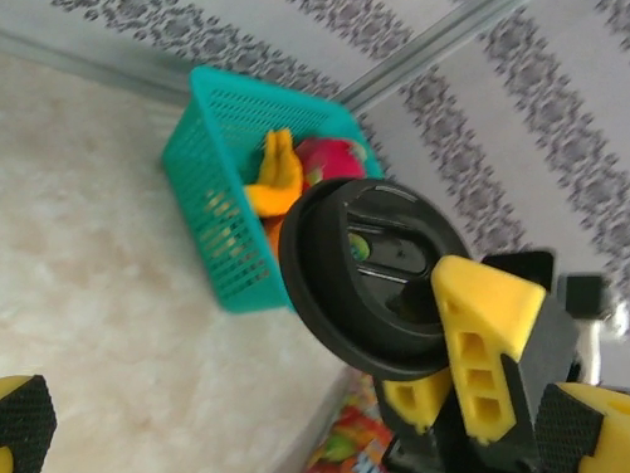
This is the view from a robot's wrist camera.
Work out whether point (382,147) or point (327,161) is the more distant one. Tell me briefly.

I'd go with point (382,147).

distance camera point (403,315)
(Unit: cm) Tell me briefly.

Somewhere near 18.9cm.

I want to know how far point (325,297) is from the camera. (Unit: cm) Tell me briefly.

Close to 17.9cm.

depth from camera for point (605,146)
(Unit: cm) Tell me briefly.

62.6cm from the camera.

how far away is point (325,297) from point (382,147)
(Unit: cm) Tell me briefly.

About 64.5cm, straight-line.

